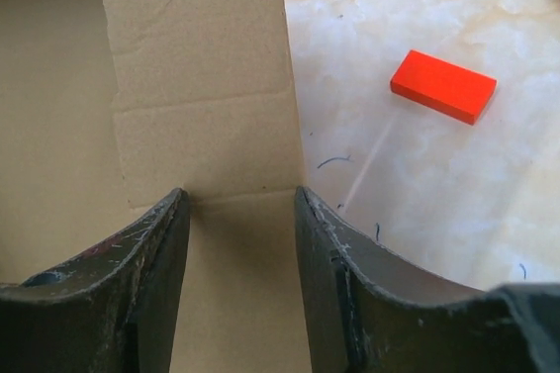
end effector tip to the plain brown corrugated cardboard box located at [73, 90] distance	13 centimetres
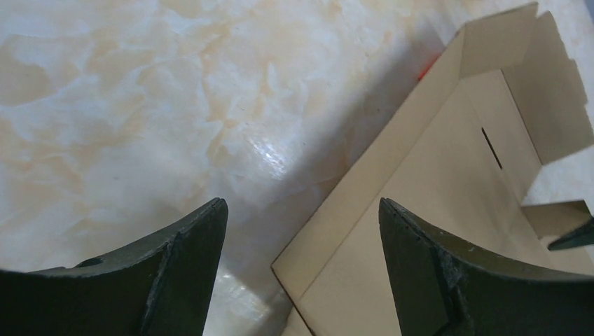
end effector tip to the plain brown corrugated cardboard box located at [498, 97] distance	31 centimetres
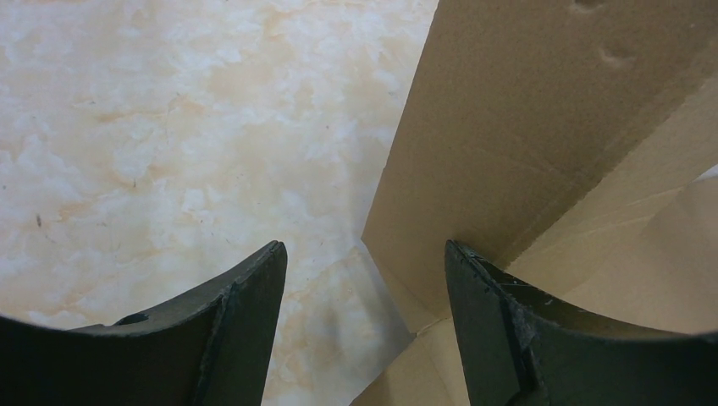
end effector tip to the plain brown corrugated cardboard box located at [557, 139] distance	8 centimetres
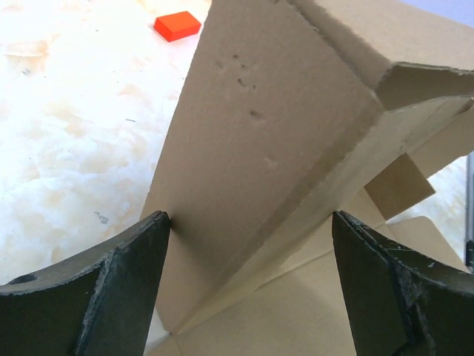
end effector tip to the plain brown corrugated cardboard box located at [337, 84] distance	9 centimetres
